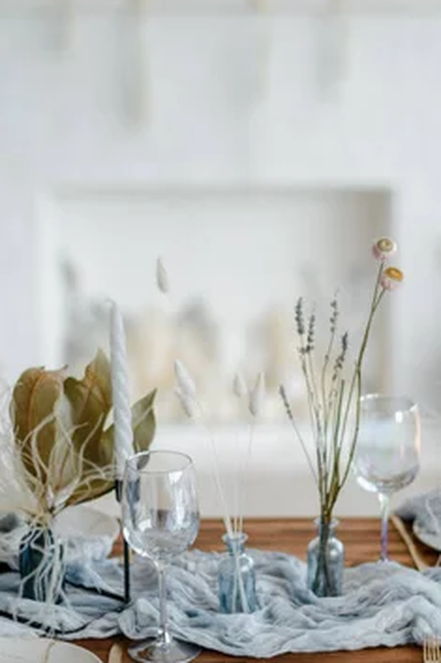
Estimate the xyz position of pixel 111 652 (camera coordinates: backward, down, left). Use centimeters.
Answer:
(-141, 36, 12)

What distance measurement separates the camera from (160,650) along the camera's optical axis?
1.41m

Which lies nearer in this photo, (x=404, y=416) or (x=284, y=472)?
(x=404, y=416)

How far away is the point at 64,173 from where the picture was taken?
3.77 metres

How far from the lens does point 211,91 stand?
3721 millimetres

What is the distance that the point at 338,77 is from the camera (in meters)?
3.70

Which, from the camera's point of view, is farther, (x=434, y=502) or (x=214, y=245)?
(x=214, y=245)

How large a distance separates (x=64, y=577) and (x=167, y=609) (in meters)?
0.16

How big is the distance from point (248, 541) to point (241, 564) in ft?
1.04

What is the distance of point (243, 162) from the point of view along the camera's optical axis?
149 inches

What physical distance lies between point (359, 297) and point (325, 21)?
85cm

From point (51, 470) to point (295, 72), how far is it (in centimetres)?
241

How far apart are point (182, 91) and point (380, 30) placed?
606mm

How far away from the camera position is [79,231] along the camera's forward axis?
4.00 meters

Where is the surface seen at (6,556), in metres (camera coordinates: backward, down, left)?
(-1.63, 0.29, 0.28)

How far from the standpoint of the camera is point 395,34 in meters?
3.68

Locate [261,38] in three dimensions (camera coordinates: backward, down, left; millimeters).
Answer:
(-3688, -859, -122)

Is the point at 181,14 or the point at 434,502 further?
the point at 181,14

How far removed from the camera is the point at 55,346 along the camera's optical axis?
12.8 feet

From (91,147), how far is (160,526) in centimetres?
253

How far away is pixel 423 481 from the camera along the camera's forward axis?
12.2 feet
